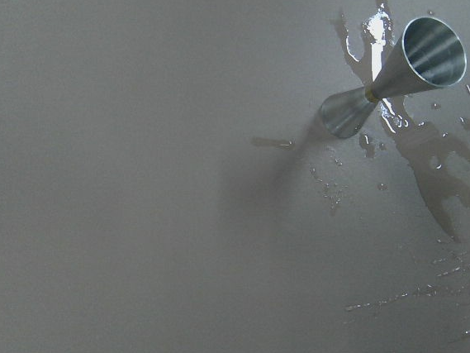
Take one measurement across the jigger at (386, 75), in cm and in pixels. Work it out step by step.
Real size ≈ 12.4 cm
Edges: (320, 109), (458, 39)
Size in the image = √((458 - 320)² + (109 - 39)²) = 155 px
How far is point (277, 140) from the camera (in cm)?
32.0
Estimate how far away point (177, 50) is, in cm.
31.5
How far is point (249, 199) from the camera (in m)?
0.301
